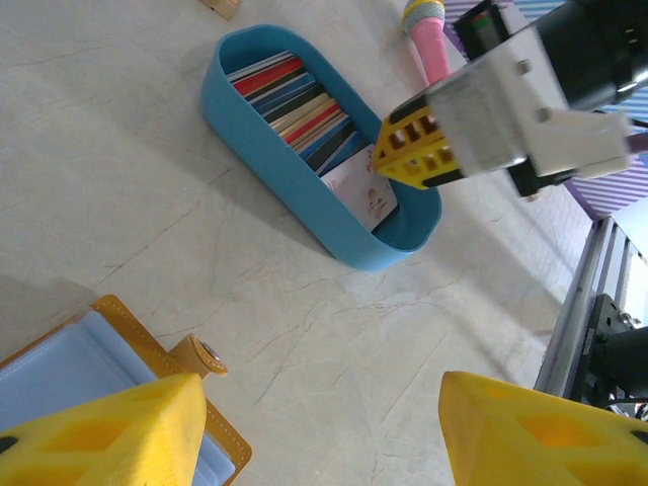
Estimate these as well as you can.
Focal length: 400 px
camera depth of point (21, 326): 16.9 cm
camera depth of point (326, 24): 41.6 cm
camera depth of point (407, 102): 23.3 cm
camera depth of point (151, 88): 25.9 cm
